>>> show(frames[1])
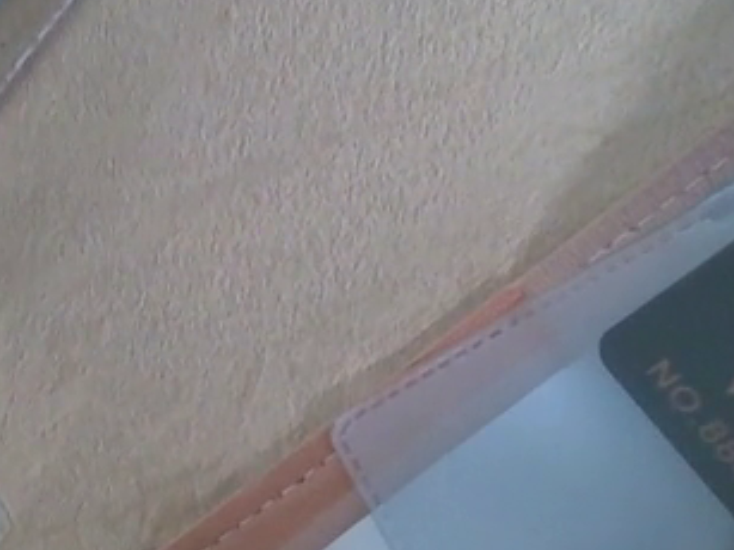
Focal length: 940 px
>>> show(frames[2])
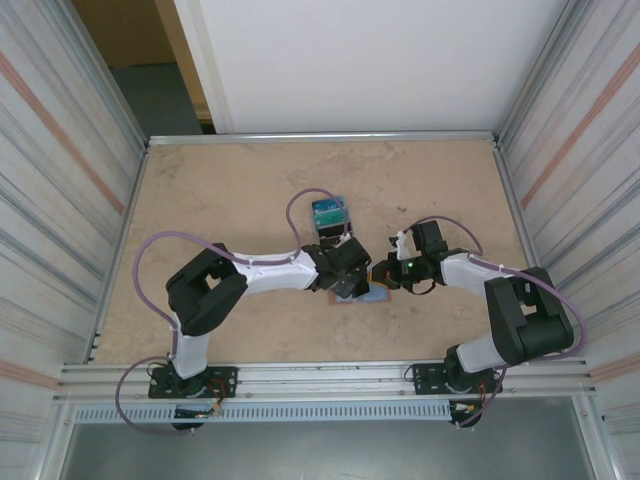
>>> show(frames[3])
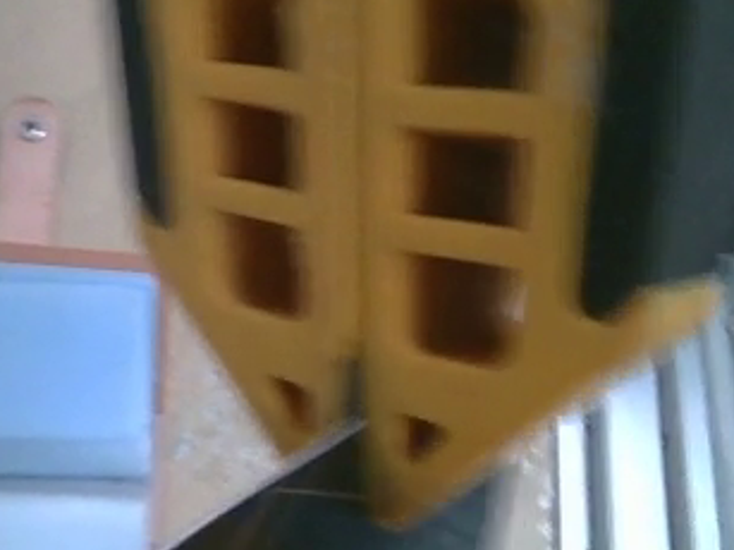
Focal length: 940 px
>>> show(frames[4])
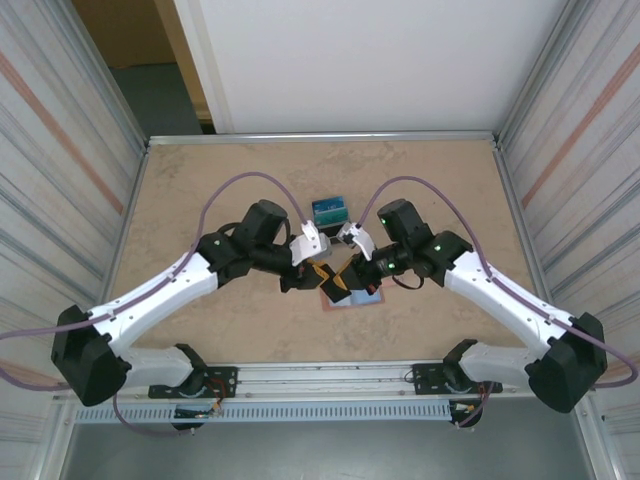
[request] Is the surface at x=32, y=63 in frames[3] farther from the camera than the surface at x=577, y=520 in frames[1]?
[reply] yes
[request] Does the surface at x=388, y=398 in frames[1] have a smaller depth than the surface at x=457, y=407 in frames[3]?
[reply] no
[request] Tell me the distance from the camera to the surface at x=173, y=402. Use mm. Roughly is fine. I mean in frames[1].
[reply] about 111 millimeters
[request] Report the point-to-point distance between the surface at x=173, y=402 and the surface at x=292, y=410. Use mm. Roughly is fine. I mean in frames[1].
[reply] about 15 millimeters
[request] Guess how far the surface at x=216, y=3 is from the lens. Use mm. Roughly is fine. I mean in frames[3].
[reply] about 84 millimeters
